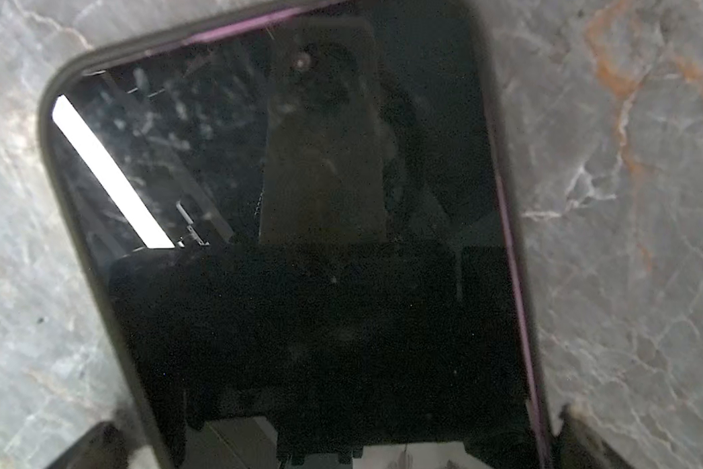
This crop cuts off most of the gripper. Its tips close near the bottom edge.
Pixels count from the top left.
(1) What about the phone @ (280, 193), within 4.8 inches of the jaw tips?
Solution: yes
